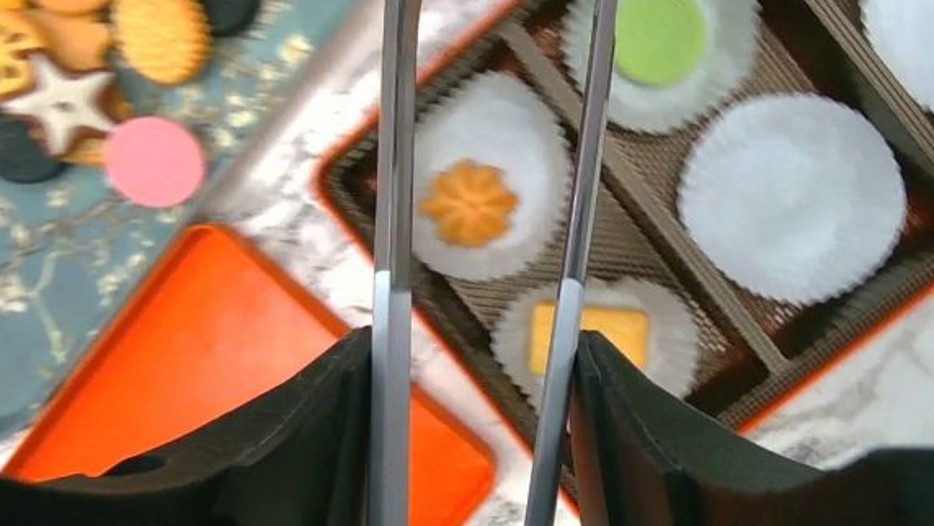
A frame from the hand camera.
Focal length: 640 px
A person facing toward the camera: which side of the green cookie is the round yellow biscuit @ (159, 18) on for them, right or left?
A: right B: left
A: right
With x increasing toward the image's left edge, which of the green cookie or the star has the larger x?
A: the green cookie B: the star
B: the star
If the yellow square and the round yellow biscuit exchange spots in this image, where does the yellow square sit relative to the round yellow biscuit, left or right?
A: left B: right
A: left
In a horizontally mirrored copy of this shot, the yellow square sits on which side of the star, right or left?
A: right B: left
B: left
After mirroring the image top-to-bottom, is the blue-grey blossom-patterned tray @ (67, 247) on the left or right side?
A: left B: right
A: left
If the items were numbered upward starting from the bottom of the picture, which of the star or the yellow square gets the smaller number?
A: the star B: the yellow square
B: the yellow square
